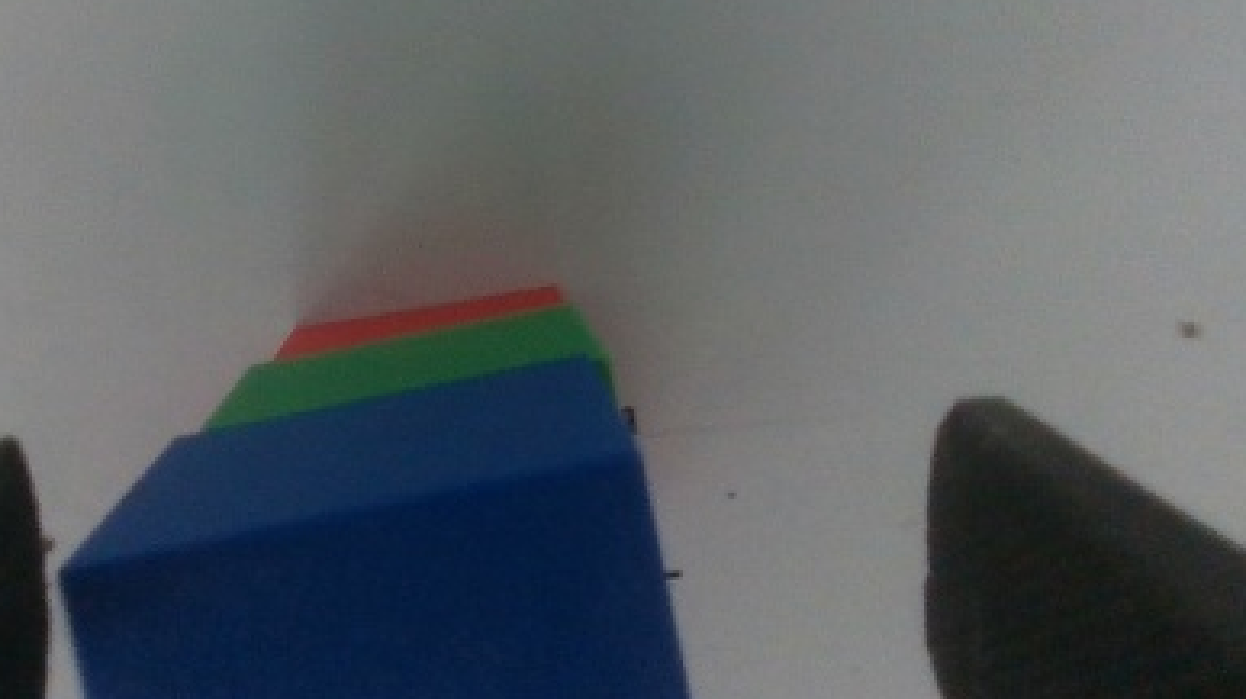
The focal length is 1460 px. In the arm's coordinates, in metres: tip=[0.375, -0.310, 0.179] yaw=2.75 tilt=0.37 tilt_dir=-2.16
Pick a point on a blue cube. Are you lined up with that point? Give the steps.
Blue cube: pixel (375, 578)
Spot straight below the gripper: (426, 338)
Offset right in the picture ~ -0.010 m
Offset up in the picture ~ -0.015 m
Picture right, in the arm's axes = (cos(yaw), sin(yaw)) = (cos(2.75), sin(2.75)) = (-0.924, 0.382)
Picture up, in the arm's axes = (-sin(yaw), cos(yaw)) = (-0.382, -0.924)
Move = offset right * picture right + offset up * picture up = -0.010 * (-0.924, 0.382) + (-0.015) * (-0.382, -0.924) = (0.015, 0.010) m
Target = tip + move = (0.375, -0.310) + (0.015, 0.010) = (0.390, -0.300) m
Distance to move = sqrt(0.015**2 + 0.010**2) = 0.018 m
Lined up (within 0.02 m)? 0.018 < 0.02, so yes
